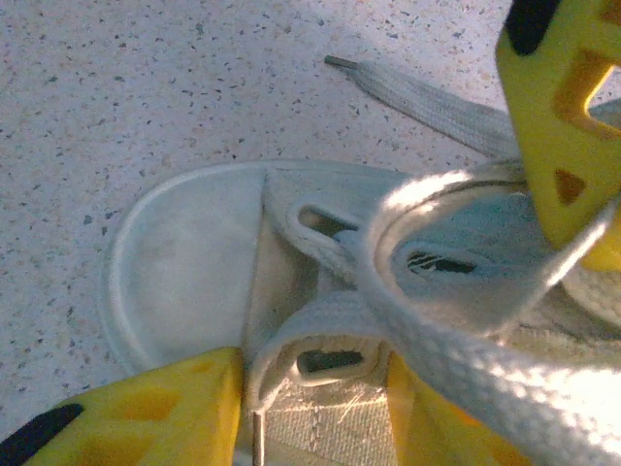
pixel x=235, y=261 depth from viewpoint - 10 cm.
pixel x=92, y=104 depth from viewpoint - 18 cm.
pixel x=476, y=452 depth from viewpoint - 5 cm.
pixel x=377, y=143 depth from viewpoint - 17 cm.
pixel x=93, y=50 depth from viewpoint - 19 cm.
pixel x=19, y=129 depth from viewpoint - 17 cm.
